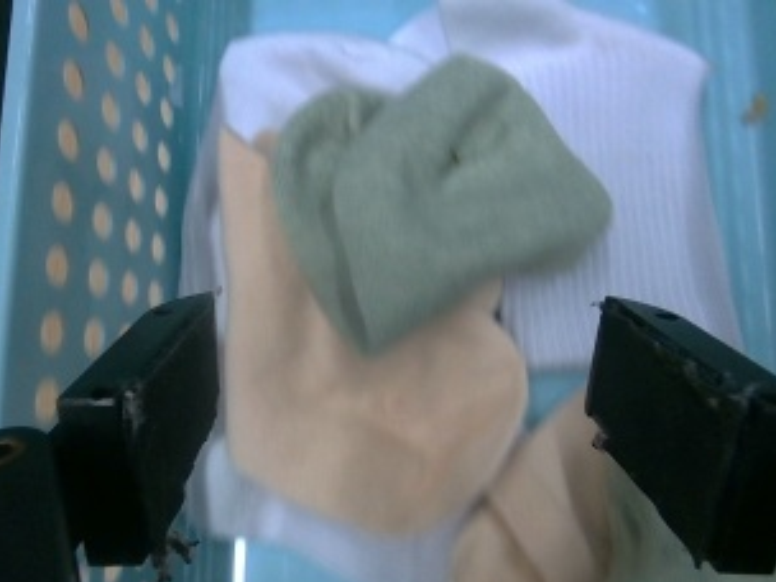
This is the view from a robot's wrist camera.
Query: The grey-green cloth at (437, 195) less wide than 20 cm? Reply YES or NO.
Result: YES
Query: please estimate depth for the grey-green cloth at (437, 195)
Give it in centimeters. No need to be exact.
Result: 15
